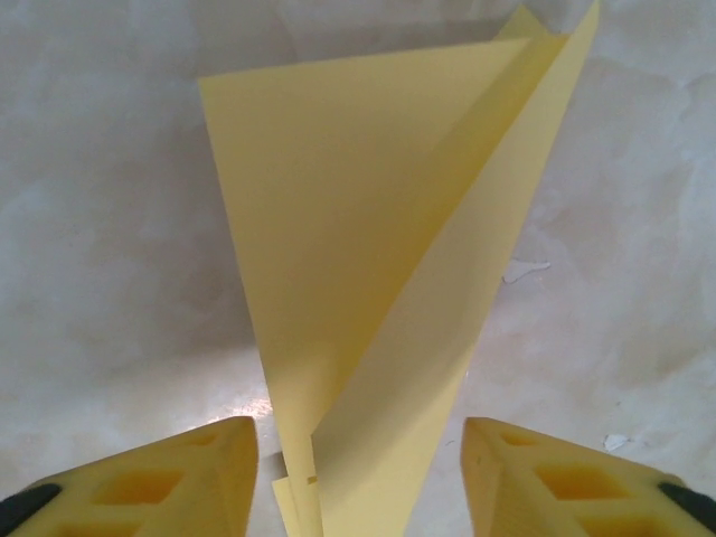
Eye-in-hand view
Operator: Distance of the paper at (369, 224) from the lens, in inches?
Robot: 3.8 inches.
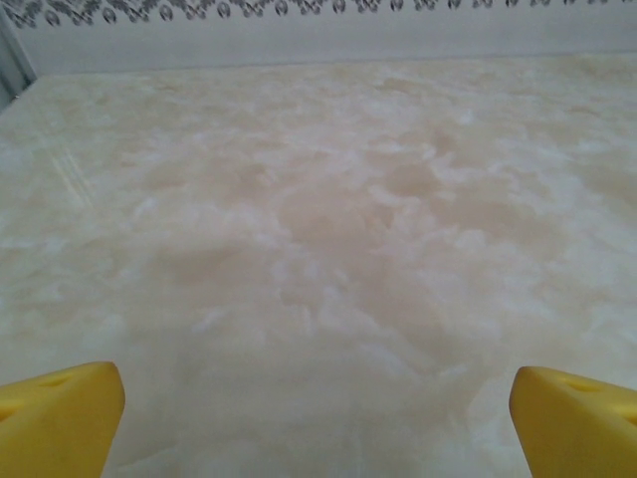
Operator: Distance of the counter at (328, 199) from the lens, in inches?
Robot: 10.1 inches.
